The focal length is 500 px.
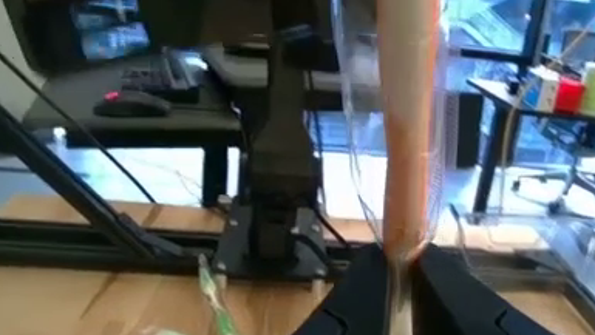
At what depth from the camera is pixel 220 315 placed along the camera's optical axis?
50.3cm

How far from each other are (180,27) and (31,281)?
49.1 centimetres

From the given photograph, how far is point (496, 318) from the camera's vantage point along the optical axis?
67 millimetres

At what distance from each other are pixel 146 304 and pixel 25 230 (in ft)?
0.613

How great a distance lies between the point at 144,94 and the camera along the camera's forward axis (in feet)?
3.130

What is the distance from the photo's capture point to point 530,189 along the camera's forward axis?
321.3 cm

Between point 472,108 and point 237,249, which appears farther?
point 472,108

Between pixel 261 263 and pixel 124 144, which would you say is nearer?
pixel 261 263

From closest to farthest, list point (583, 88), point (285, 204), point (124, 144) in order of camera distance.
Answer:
1. point (285, 204)
2. point (124, 144)
3. point (583, 88)

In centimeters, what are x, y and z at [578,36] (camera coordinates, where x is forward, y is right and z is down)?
(318.6, 189.4, -88.8)

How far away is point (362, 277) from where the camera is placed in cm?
8.5

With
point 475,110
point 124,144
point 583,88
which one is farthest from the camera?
point 475,110

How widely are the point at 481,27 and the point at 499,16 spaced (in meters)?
0.143

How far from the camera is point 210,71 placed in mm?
1128

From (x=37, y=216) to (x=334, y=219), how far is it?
36.5 centimetres

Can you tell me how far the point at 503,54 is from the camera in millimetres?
3429

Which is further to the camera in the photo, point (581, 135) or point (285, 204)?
point (581, 135)

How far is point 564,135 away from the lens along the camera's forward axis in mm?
3156

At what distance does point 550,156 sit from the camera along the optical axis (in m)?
3.295

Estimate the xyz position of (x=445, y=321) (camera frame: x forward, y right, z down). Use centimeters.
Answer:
(6.9, 2.1, 2.2)

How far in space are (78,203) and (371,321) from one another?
0.533 m

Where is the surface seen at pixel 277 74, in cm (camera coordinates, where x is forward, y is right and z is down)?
(51.6, -1.8, -9.4)

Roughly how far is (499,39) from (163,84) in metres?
3.010
